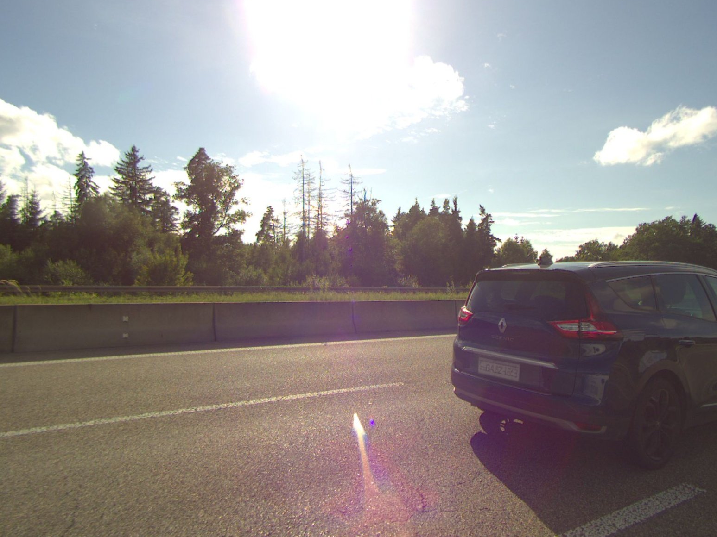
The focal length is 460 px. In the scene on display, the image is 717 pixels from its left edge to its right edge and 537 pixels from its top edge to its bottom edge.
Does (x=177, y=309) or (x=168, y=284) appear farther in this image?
(x=168, y=284)

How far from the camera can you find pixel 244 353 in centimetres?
811

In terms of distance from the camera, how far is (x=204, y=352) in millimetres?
8104

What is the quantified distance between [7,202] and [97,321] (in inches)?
2736

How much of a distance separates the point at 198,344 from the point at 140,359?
167 centimetres

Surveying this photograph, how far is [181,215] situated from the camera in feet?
225

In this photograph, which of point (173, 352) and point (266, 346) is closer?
point (173, 352)

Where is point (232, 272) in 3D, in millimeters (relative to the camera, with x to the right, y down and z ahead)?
(-19465, 685, 70317)

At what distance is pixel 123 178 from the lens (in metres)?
78.7

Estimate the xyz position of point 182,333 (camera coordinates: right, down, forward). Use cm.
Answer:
(-366, 130, 940)

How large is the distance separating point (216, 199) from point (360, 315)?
6283 centimetres

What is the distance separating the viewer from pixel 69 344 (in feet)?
27.3

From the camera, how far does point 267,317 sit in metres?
10.5

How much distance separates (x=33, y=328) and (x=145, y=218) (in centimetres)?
6529

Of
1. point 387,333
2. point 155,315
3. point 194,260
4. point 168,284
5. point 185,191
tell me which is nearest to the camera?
point 387,333

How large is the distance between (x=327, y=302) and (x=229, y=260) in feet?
193

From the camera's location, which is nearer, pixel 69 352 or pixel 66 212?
pixel 69 352

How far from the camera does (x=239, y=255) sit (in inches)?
2725

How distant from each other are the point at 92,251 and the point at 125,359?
2312 inches

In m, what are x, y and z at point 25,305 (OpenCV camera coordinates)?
(-6.04, 0.65, 8.17)

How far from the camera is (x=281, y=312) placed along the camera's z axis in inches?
421

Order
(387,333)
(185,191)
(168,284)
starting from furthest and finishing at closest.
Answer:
1. (185,191)
2. (168,284)
3. (387,333)

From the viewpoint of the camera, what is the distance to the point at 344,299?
1159 centimetres
